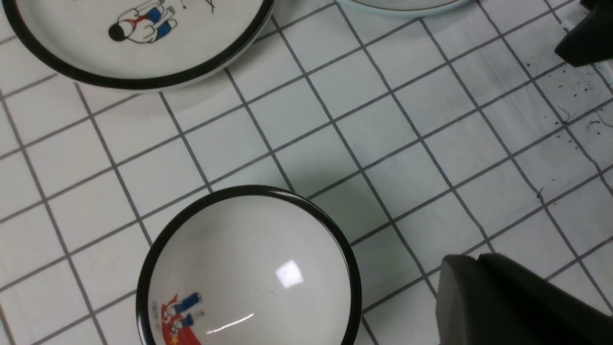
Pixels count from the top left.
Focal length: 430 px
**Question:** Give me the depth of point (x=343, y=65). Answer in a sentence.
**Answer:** Measured from the camera, point (x=343, y=65) is 309 millimetres away.

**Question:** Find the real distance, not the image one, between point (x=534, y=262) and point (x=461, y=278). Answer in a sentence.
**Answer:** Point (x=534, y=262) and point (x=461, y=278) sit about 213 millimetres from each other.

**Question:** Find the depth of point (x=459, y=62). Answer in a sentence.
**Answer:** Point (x=459, y=62) lies at roughly 314 millimetres from the camera.

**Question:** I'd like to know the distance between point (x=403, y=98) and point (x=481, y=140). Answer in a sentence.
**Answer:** The estimated distance from point (x=481, y=140) to point (x=403, y=98) is 61 millimetres.

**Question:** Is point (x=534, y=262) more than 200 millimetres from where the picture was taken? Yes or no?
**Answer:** yes

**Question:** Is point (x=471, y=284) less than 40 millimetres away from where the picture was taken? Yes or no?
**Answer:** no

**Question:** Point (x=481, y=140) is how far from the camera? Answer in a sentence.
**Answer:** The range from the camera to point (x=481, y=140) is 300 millimetres.

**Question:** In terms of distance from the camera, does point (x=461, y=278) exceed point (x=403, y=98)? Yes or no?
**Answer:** no

